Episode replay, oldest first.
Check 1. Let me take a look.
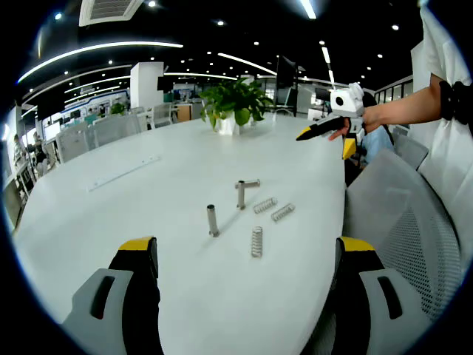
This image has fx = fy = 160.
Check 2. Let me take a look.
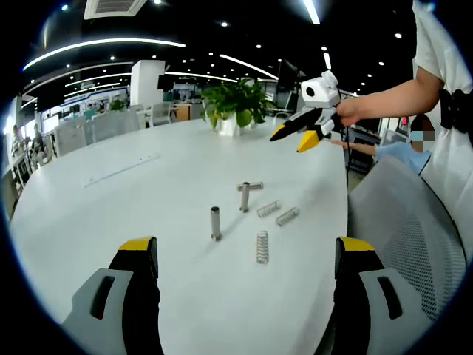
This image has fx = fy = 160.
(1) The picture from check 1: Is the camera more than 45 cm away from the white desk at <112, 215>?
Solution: No.
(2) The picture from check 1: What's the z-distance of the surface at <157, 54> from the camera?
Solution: 366.1 cm.
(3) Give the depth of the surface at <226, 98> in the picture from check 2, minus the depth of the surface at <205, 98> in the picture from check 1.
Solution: -10.8 cm.
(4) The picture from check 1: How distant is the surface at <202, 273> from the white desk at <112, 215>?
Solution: 24.1 cm.
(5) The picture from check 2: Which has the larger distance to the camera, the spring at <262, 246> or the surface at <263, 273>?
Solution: The spring at <262, 246>.
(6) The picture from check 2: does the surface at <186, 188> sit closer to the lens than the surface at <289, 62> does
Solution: Yes.
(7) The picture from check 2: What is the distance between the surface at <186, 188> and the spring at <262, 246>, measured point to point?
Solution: 20.8 cm.
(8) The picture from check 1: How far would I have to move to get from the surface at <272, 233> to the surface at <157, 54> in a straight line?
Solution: 622.6 cm.
